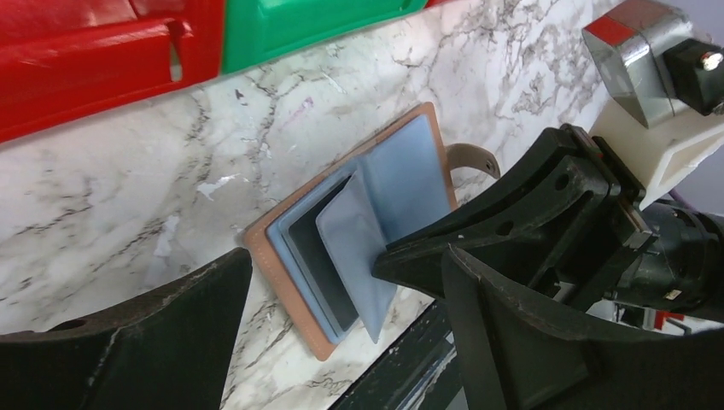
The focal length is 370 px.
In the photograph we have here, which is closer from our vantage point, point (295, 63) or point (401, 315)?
point (295, 63)

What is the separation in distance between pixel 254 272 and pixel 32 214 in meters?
0.094

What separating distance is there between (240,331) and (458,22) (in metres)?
0.256

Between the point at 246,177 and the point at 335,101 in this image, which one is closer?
the point at 246,177

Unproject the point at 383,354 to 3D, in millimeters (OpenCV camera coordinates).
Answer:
(14, 114, 288)

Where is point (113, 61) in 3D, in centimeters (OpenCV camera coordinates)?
(-7.1, -4.2, 10.3)

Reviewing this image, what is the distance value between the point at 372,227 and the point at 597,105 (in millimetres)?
461

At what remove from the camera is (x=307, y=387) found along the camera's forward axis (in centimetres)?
23.7

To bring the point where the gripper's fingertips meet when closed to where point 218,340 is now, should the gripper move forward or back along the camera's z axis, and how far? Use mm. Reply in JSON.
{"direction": "back", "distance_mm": 36}

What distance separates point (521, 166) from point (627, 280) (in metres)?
0.073

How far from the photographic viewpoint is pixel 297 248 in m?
0.199

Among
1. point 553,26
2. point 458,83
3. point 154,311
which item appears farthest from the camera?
point 553,26

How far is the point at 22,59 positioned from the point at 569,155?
7.37 inches

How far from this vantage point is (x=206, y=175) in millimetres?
168

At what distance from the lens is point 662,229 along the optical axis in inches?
6.87

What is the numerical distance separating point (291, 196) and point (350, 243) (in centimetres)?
4.2

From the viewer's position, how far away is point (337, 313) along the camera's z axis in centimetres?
22.7

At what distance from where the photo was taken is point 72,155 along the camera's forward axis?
13.4 cm

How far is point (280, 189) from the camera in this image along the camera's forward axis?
19.6cm

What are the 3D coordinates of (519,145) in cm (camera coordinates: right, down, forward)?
(15.7, -6.5, 37.5)

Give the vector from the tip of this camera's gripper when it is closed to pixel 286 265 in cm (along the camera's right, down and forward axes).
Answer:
(-3.5, 1.1, 4.8)

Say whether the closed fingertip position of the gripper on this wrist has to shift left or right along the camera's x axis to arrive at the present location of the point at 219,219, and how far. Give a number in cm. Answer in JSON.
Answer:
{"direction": "left", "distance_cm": 6.3}

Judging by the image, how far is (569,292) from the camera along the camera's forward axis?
175mm

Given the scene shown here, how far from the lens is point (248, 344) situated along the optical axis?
0.201 m

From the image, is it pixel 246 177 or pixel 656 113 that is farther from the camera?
pixel 246 177

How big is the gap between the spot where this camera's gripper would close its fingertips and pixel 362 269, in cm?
6.8

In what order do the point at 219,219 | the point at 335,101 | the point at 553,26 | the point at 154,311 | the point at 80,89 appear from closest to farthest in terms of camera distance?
the point at 154,311 → the point at 80,89 → the point at 219,219 → the point at 335,101 → the point at 553,26
